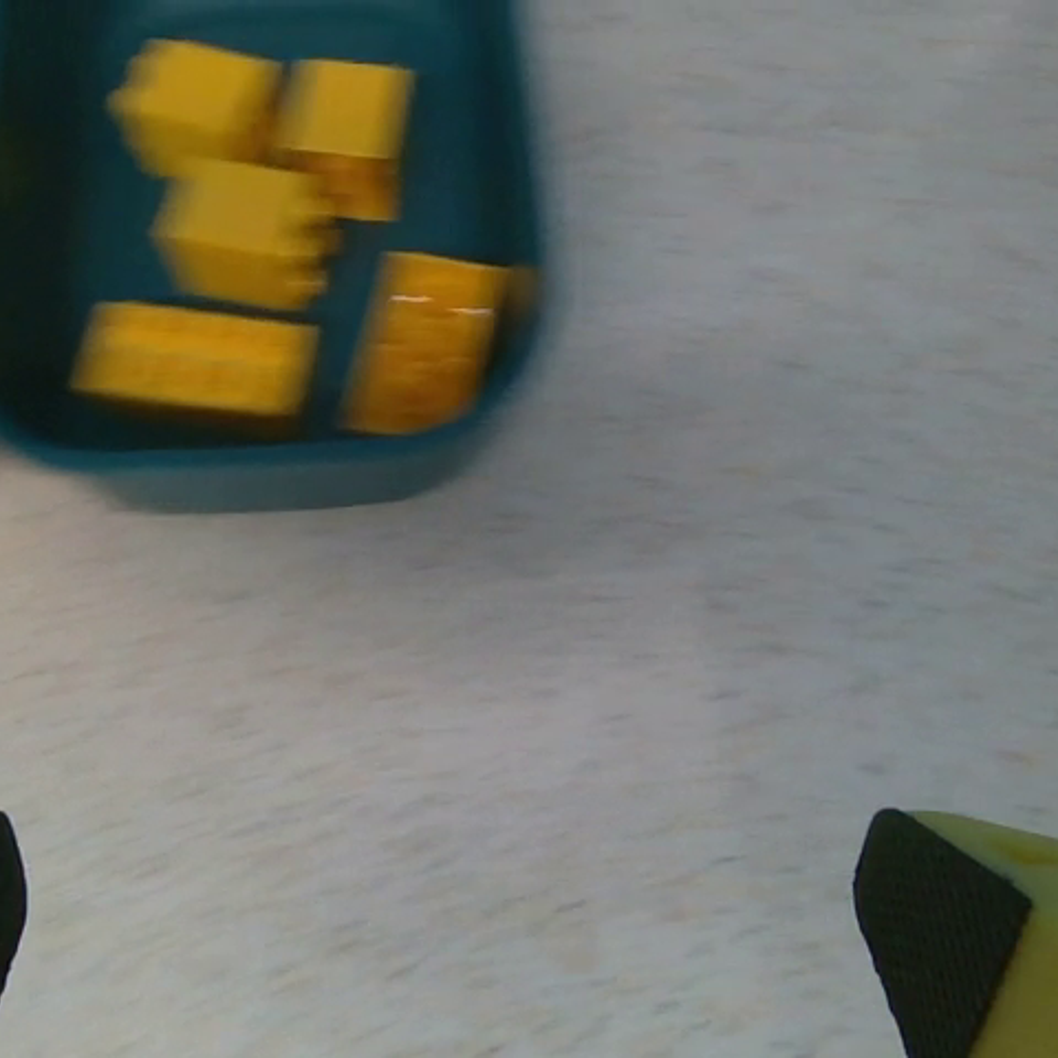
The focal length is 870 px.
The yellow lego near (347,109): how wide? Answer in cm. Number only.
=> 4
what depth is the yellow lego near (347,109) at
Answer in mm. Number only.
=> 281
